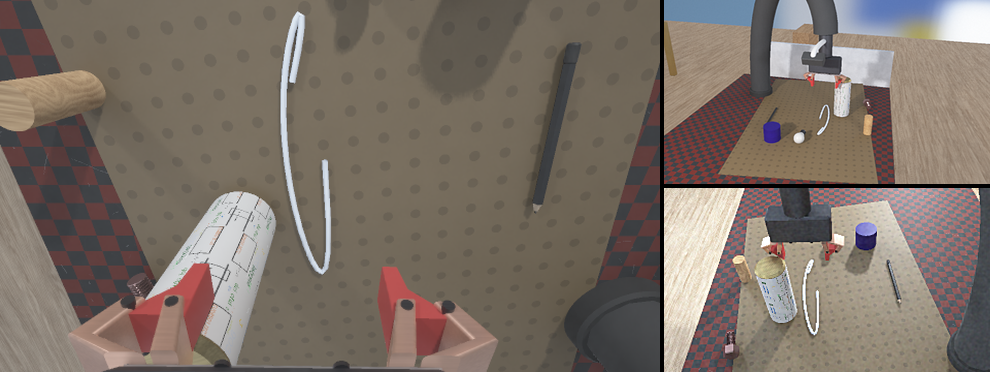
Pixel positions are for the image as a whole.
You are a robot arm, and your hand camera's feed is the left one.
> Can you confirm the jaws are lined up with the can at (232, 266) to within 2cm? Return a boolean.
False
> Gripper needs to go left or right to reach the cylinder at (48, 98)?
Left.
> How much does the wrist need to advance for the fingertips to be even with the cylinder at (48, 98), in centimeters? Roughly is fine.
About 7cm.
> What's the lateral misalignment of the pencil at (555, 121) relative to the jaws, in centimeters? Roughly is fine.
17cm to the right.
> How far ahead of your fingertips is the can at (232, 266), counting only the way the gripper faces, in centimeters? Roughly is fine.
About 3cm.
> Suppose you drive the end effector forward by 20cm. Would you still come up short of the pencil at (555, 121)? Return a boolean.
False
